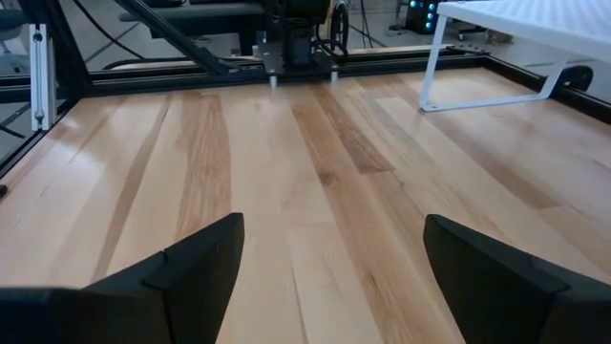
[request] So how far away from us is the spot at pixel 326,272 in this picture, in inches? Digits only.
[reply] 8.7
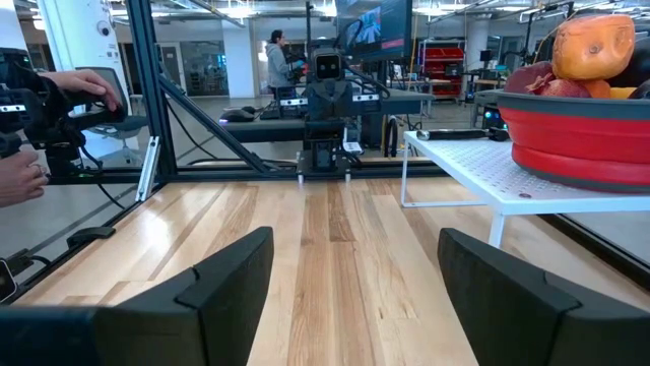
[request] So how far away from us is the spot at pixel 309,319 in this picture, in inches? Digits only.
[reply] 13.3
